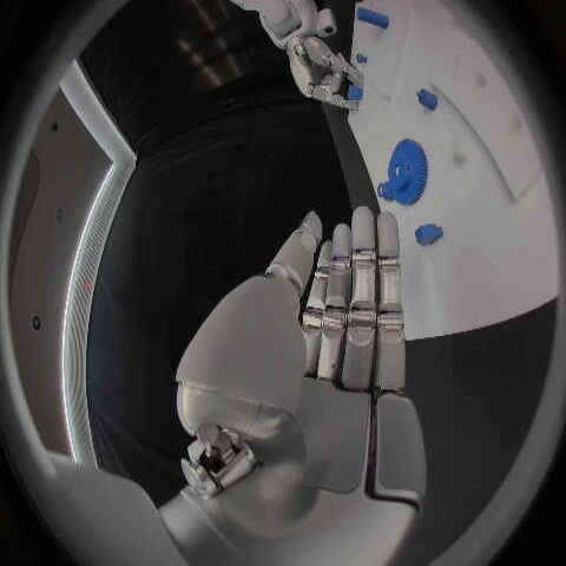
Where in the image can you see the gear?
(407, 171)

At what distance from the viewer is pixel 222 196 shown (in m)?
0.735

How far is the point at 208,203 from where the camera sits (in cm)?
73.5

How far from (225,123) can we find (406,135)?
51.69 inches

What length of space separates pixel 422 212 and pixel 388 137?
11.0 cm

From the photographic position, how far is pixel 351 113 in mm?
249

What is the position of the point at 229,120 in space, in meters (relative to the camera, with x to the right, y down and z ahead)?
(-0.431, -1.008, 0.932)

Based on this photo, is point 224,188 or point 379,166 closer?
point 379,166

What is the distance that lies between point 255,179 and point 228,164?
0.781ft

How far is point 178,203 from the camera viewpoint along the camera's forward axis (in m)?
0.766

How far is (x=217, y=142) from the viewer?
0.873 meters

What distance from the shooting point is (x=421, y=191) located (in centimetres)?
11.7

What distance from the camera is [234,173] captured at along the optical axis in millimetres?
768

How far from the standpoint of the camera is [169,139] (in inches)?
39.46

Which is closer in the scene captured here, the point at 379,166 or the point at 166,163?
the point at 379,166

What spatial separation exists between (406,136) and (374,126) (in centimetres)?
8.9

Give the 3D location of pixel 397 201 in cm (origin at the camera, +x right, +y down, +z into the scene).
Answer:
(13.3, -8.0, 15.2)
